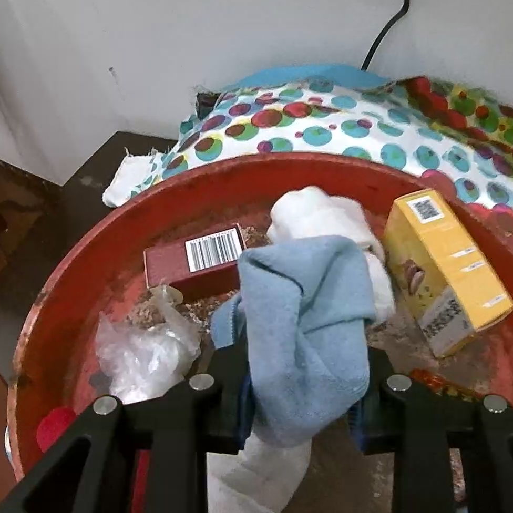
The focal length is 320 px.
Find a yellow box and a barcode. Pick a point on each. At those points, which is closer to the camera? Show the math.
Yellow box: pixel (447, 278), depth ≈ 14.6 cm
Barcode: pixel (192, 265), depth ≈ 17.7 cm
Comparison: 14.6 < 17.7
Closer: yellow box
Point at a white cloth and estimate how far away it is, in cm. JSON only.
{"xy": [328, 218], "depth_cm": 17.5}
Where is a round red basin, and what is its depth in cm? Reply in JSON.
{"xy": [56, 291], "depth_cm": 15.7}
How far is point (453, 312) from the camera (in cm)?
14.4
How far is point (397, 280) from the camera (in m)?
0.197
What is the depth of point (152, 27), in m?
0.374
